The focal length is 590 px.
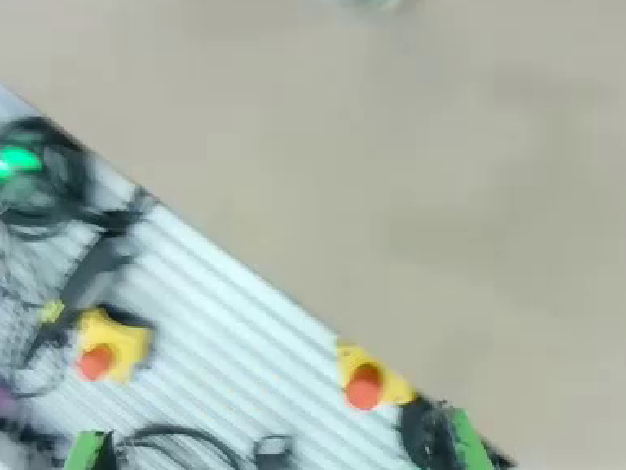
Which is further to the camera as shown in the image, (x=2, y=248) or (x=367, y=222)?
(x=2, y=248)

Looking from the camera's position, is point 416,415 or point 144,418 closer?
point 416,415

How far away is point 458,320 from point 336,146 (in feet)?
0.579

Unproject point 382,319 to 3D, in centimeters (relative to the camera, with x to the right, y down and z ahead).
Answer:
(6.0, 7.1, 49.8)

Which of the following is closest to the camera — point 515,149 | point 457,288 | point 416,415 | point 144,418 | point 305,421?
point 515,149

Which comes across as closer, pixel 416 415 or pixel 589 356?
pixel 589 356

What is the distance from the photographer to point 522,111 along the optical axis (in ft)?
1.379

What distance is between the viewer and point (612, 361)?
0.453 meters

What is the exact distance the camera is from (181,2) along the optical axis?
18.05 inches

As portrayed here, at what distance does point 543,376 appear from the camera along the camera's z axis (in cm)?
47.3

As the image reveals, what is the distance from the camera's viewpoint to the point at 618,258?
430 mm

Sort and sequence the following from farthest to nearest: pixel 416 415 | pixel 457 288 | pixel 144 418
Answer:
pixel 144 418, pixel 416 415, pixel 457 288

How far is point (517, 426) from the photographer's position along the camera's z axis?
492 mm

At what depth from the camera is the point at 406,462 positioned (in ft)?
2.230

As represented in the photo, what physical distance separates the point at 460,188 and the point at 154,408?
21.37 inches

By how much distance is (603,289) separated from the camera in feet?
1.442

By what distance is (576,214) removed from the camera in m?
0.431

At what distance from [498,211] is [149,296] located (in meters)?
0.457

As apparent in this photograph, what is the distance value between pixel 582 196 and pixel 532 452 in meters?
0.241

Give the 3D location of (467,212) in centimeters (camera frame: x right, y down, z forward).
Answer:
(12.1, -1.8, 45.3)

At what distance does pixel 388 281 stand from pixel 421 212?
65 millimetres

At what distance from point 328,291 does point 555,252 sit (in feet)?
0.634

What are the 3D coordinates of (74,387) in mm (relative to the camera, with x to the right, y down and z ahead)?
(-357, 225, 808)
